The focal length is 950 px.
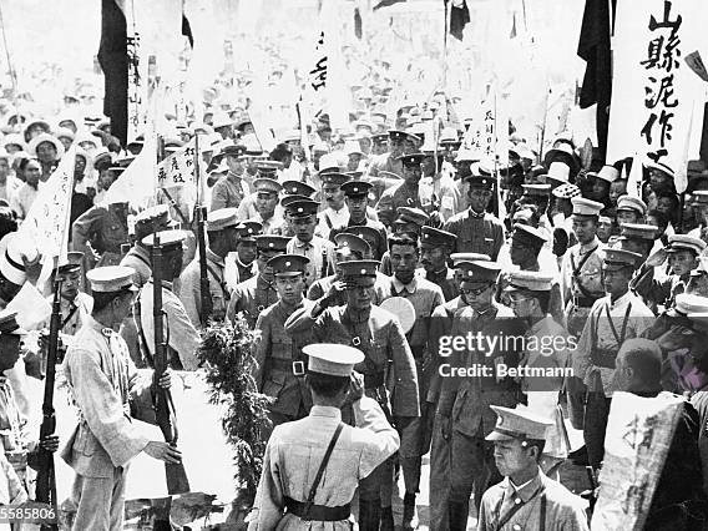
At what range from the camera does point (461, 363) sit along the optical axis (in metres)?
6.68

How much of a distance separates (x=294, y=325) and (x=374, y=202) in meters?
6.41

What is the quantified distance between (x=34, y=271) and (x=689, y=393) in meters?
4.80

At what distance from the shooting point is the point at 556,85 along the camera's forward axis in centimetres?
1960

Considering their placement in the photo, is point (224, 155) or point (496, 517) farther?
point (224, 155)

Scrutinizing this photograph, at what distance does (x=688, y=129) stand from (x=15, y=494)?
592 cm

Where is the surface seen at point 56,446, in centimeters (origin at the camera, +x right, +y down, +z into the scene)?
(-168, 103, 537)

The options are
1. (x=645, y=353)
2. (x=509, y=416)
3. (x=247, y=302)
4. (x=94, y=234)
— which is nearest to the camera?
(x=509, y=416)

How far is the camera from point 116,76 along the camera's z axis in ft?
32.6

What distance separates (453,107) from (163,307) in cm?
1865

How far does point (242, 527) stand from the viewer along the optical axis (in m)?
6.71

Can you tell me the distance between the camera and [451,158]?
17.6 m

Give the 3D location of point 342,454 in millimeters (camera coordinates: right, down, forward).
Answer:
(-56, 894, 4492)

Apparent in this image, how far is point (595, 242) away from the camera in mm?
9005

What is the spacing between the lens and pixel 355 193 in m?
10.2

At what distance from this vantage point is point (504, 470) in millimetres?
4323

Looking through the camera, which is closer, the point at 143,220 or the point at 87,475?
the point at 87,475

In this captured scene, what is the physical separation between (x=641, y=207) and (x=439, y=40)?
38.8 meters

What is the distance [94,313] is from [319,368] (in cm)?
182

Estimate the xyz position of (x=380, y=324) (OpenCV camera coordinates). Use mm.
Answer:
(191, 422, 6758)

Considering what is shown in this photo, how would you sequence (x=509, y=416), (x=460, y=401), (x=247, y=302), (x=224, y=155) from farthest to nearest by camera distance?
(x=224, y=155)
(x=247, y=302)
(x=460, y=401)
(x=509, y=416)

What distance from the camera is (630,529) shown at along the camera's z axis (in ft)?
12.4

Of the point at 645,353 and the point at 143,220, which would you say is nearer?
the point at 645,353
